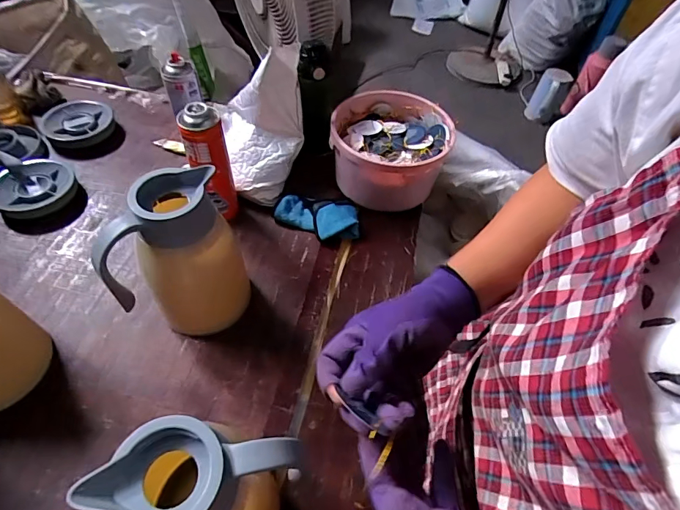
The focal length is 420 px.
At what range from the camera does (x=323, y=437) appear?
553 mm

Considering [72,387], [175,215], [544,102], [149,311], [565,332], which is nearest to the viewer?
[565,332]

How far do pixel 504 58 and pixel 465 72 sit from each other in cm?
24.9

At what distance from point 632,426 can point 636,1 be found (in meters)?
2.525

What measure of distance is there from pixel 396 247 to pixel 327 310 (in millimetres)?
184

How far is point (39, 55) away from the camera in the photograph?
3.965ft

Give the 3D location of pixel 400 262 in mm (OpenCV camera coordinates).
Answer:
(107, 14, 743)

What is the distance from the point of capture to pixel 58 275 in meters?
0.699

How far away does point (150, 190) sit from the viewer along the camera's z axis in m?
0.517

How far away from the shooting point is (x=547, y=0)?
2.313 m

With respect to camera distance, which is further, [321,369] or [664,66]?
[321,369]

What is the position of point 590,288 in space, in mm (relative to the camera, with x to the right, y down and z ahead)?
(132, 18, 222)

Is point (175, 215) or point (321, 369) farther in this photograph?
point (175, 215)

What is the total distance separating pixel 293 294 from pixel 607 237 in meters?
0.516

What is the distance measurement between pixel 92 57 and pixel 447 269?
4.551 feet

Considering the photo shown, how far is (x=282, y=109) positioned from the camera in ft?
2.562

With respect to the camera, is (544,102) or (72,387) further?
(544,102)

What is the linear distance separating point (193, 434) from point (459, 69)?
2.668 meters

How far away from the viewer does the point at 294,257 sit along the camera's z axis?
0.748 m

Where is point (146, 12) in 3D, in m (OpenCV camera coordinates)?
(-0.813, -1.020, 1.772)

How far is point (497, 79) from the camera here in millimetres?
2421

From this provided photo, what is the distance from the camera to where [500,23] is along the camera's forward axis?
8.043 ft

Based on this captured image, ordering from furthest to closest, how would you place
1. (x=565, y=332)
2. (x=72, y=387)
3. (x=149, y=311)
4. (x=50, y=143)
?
(x=50, y=143) > (x=149, y=311) > (x=72, y=387) > (x=565, y=332)
